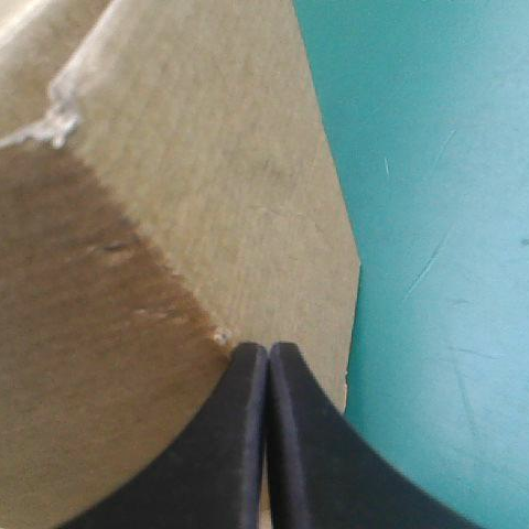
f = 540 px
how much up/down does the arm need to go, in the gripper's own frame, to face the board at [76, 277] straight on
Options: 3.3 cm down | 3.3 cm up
3.3 cm up
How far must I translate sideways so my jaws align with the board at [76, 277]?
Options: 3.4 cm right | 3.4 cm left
3.4 cm left
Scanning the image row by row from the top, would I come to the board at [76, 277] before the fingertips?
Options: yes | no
yes
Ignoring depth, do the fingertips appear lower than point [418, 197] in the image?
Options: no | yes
yes
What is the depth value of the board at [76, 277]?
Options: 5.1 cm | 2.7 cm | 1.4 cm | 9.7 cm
9.7 cm
